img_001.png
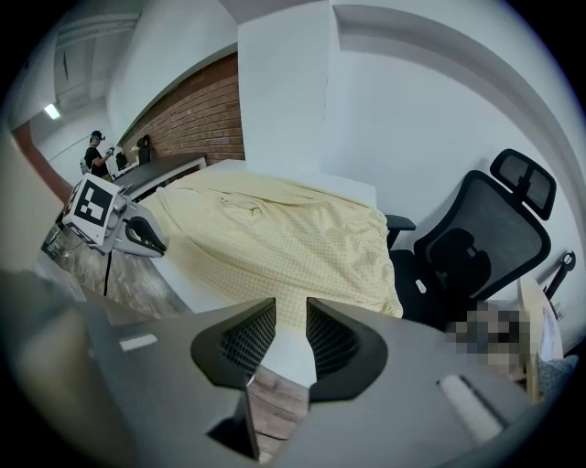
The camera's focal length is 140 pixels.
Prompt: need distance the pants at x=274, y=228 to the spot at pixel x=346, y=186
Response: 33.8 centimetres

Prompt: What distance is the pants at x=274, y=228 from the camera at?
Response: 27.5 centimetres

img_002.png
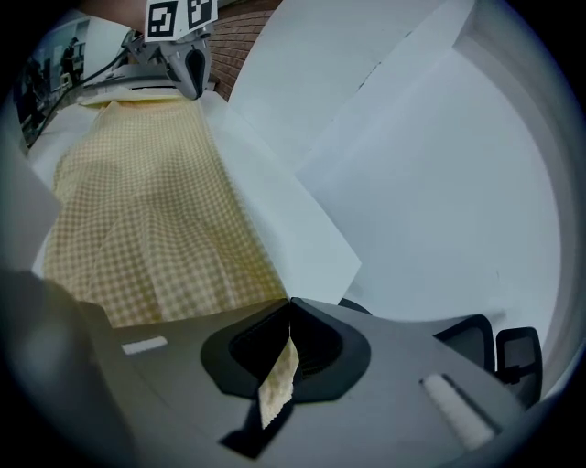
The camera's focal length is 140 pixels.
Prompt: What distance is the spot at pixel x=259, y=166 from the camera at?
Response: 24.9 centimetres

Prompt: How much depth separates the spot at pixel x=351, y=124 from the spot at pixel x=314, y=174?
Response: 12.0 centimetres

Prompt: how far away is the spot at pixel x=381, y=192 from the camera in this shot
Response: 34.6 centimetres

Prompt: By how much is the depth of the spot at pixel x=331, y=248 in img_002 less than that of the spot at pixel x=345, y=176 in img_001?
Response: 46.6 centimetres

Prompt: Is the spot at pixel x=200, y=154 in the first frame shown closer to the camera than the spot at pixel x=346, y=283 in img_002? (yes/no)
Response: no

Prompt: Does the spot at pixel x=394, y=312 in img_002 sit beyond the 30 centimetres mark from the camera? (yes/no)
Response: yes

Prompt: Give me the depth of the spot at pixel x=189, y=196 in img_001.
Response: 39.4 centimetres

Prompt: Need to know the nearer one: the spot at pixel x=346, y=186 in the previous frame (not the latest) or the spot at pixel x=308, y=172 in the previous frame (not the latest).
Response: the spot at pixel x=346, y=186 in the previous frame (not the latest)

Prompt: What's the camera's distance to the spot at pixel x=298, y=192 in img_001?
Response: 39.1 centimetres

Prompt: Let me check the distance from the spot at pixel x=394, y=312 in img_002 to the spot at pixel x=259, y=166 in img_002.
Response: 68.4 centimetres

